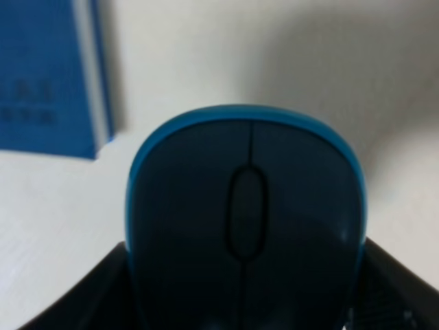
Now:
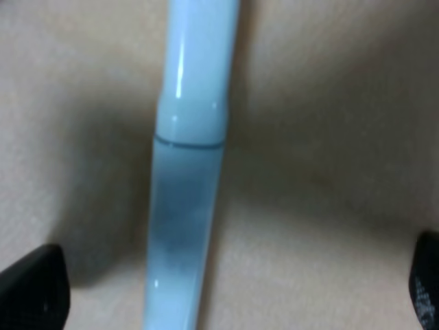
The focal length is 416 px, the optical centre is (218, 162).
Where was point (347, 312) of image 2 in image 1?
out of view
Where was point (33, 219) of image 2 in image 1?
out of view
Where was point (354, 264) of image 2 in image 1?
out of view
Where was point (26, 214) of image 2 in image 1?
out of view
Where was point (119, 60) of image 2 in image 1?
out of view
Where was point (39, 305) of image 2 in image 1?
on the gripper
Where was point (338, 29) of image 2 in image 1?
out of view
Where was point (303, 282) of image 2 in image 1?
out of view
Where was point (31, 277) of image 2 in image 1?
on the gripper
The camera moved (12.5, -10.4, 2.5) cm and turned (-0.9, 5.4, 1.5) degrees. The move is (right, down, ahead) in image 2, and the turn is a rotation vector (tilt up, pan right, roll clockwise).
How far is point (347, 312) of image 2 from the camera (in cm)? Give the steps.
Match in image 1: out of view, so can't triangulate
Depth by eye ~ 13.5 cm
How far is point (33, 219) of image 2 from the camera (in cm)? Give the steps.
Match in image 1: out of view, so can't triangulate
Depth by eye ~ 12.0 cm
